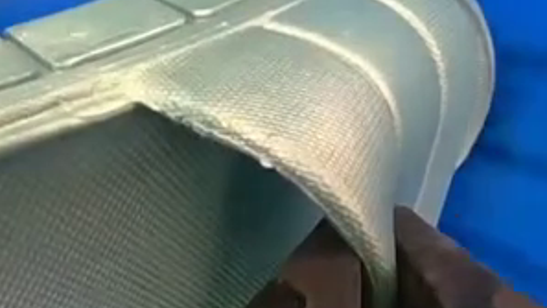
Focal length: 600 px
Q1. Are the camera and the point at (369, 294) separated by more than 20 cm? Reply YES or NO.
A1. NO.

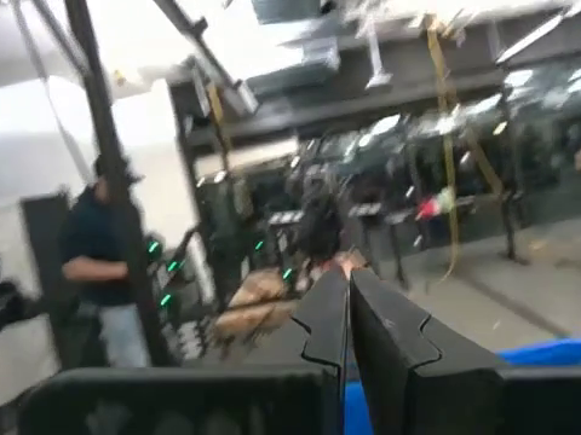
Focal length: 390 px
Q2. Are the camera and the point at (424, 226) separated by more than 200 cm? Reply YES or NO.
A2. YES.

